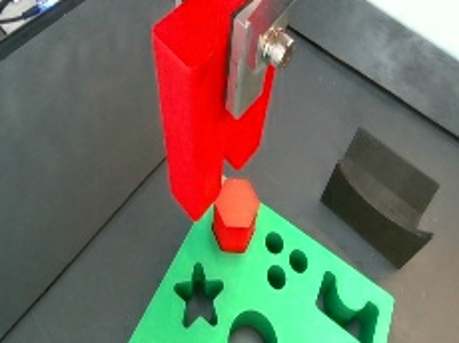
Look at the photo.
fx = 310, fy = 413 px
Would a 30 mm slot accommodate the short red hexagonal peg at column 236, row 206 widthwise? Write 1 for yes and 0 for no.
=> 0
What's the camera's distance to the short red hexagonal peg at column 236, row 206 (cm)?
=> The camera is 34.7 cm from the short red hexagonal peg at column 236, row 206.
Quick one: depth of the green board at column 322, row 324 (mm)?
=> The camera is 337 mm from the green board at column 322, row 324.
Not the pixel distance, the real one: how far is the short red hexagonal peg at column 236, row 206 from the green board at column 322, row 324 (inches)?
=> About 5.2 in.
